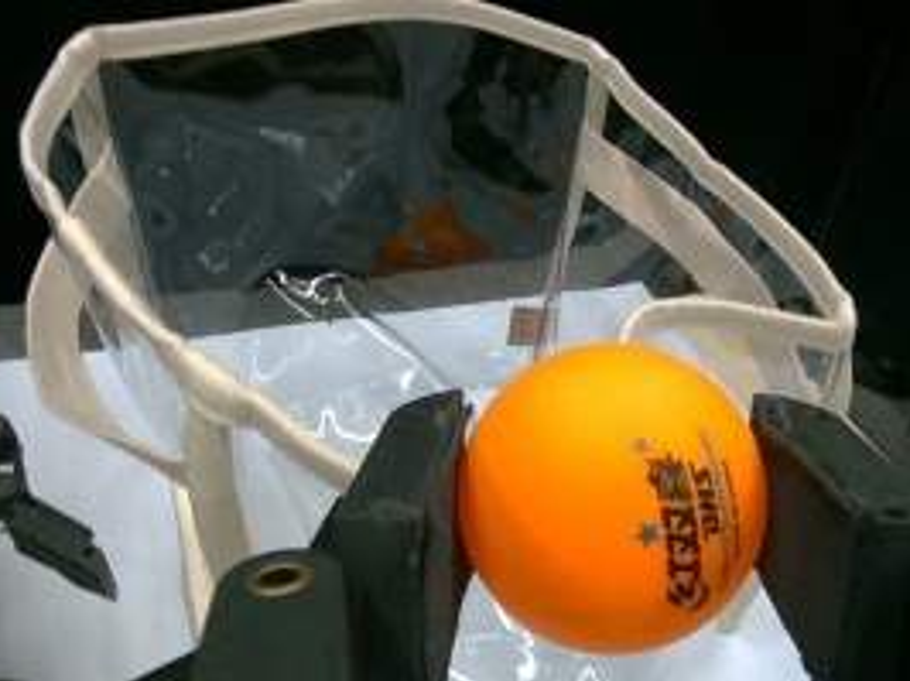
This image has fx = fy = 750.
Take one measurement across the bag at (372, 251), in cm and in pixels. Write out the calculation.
Real span: about 23.5 cm
Edges: (31, 364), (697, 144)
Apparent span = sqrt((697 - 31)^2 + (364 - 144)^2) = 701 px
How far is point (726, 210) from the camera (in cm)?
28.3
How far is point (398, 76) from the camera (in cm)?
35.6
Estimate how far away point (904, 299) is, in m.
1.47
